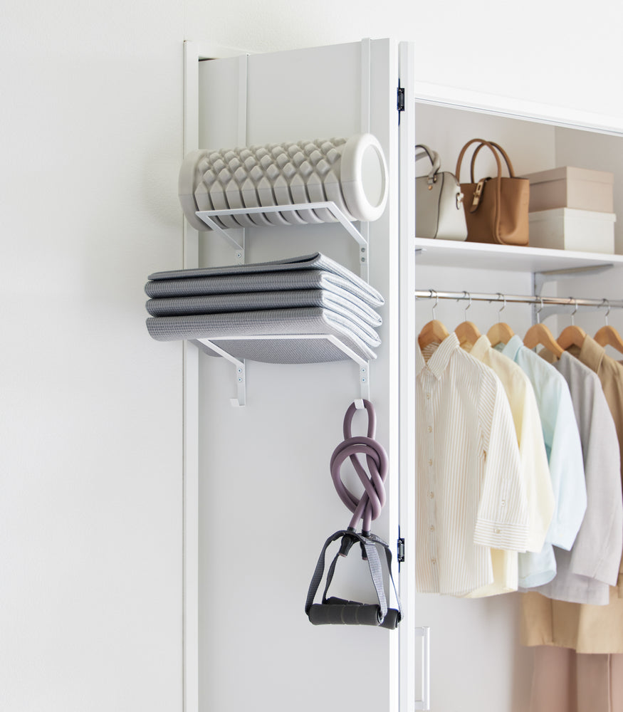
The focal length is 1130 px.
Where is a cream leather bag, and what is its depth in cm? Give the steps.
Position in the image: (438, 201)
Endpoints: (423, 144), (446, 239)
Size in the image = sqrt((446 - 423)^2 + (239 - 144)^2) = 98 px
Physical size ≈ 25.2 cm
Depth = focal length * physical size / size in the image = 1130 * 25.2 / 98 = 290.6 cm
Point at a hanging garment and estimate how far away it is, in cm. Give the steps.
Position in the image: (463, 471)
Endpoints: (454, 334), (469, 591)
Size in the image = sqrt((469 - 454)^2 + (591 - 334)^2) = 257 px
Physical size ≈ 61.9 cm
Depth = focal length * physical size / size in the image = 1130 * 61.9 / 257 = 272.2 cm
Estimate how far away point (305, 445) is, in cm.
222.4
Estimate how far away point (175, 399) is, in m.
2.262
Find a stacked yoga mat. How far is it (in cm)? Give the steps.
Position in the image: (267, 310)
Endpoints: (147, 304), (380, 317)
Size in the image = sqrt((380 - 147)^2 + (317 - 304)^2) = 233 px
Physical size ≈ 41.2 cm
Depth = focal length * physical size / size in the image = 1130 * 41.2 / 233 = 199.8 cm
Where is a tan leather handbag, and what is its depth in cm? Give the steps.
Position in the image: (494, 201)
Endpoints: (478, 138), (505, 243)
Size in the image = sqrt((505 - 478)^2 + (243 - 138)^2) = 108 px
Physical size ≈ 28.8 cm
Depth = focal length * physical size / size in the image = 1130 * 28.8 / 108 = 301.3 cm
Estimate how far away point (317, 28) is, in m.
2.395
